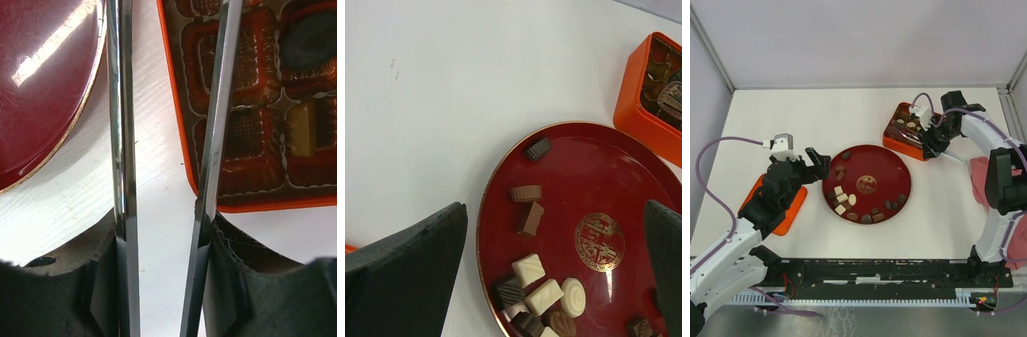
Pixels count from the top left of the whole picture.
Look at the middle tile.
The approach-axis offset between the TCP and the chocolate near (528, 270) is 3.4 cm.
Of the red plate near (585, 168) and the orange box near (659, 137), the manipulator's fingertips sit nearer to the red plate.
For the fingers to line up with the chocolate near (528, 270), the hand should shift 2.7 cm to the left.
